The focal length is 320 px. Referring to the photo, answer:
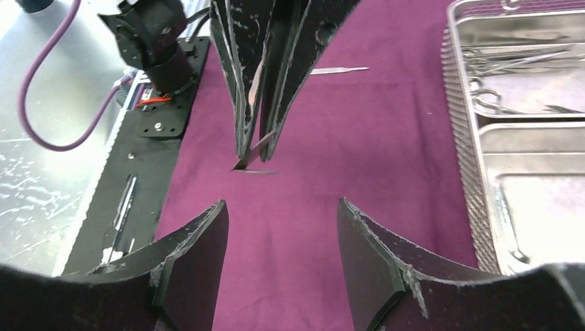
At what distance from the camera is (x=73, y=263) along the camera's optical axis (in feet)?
1.177

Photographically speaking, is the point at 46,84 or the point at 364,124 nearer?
the point at 364,124

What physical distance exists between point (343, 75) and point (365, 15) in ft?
0.425

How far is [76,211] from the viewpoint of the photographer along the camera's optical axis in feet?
1.292

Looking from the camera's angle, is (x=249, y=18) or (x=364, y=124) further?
(x=364, y=124)

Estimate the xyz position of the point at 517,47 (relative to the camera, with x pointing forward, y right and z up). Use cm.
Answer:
(42.1, 29.1, 15.2)

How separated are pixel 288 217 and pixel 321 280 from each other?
7.5 centimetres

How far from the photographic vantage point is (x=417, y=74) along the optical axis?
430 millimetres

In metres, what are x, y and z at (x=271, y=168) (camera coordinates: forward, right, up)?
(0.389, -0.026, -0.003)

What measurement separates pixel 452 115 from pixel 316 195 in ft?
0.612

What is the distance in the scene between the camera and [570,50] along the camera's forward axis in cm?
40.9

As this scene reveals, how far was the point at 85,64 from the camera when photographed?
542 millimetres

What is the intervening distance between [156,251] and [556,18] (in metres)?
0.508

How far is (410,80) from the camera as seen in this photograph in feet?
1.402

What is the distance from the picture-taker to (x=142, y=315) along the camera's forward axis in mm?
59

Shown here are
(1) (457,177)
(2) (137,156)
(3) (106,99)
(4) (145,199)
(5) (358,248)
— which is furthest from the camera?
(3) (106,99)

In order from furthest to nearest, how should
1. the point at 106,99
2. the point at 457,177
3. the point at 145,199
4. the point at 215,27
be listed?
the point at 106,99 → the point at 145,199 → the point at 457,177 → the point at 215,27

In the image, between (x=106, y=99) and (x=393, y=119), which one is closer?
(x=393, y=119)

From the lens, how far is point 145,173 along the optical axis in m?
0.408

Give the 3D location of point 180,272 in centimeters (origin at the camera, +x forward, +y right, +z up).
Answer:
(8.0, -2.8, -2.7)

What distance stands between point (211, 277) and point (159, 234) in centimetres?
27.9

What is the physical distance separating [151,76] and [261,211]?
24.2 centimetres

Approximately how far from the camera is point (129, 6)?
34.0 centimetres
